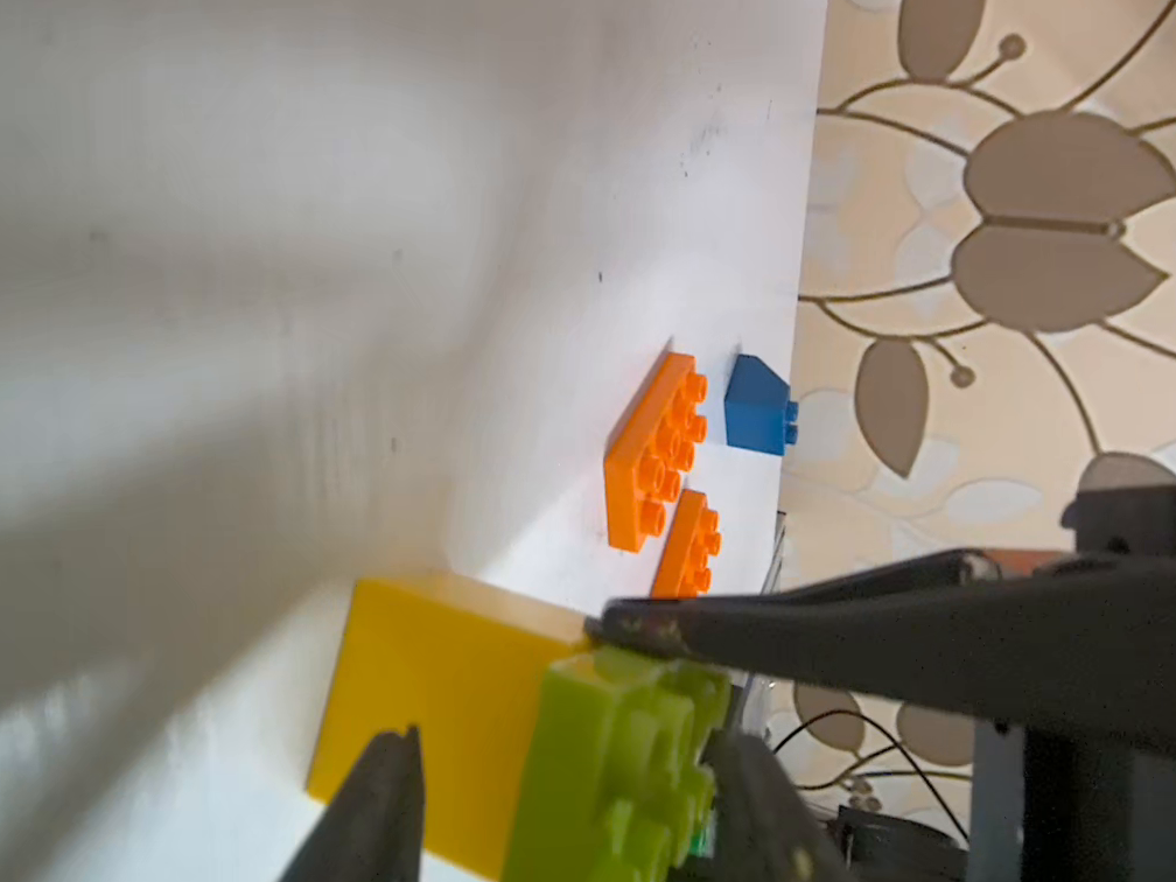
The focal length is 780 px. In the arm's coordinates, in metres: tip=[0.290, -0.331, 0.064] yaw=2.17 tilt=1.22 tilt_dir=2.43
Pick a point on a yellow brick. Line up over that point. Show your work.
Yellow brick: at (447, 643)
Spot straight below the gripper: (565, 771)
Offset right in the image ≈ 0.015 m (measured parallel to the ground, though from here the point appears left of the landing spot)
Offset up in the image ≈ 0.002 m
Image right, in the arm's axes = (cos(yaw), sin(yaw)) = (cos(2.17), sin(2.17)) = (-0.564, 0.826)
Image up, in the arm's axes = (-sin(yaw), cos(yaw)) = (-0.826, -0.564)
Move = offset right * image right + offset up * image up = 0.015 * (-0.564, 0.826) + 0.002 * (-0.826, -0.564) = (-0.010, 0.011) m
Goal = tip + move = (0.290, -0.331) + (-0.010, 0.011) = (0.280, -0.320) m
Distance to move = sqrt((-0.010)^2 + 0.011^2) = 0.015 m
Lined up already (within 0.02 m)? 0.015 < 0.02, so yes
